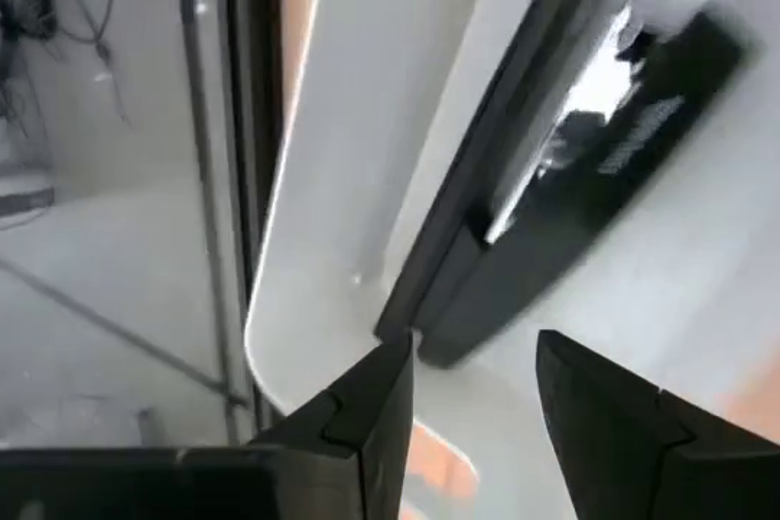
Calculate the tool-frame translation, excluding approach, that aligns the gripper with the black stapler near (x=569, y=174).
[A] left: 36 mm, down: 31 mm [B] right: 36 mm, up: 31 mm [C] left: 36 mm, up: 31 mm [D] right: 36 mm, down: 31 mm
[B] right: 36 mm, up: 31 mm
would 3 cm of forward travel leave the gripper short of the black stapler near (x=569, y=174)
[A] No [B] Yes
[B] Yes
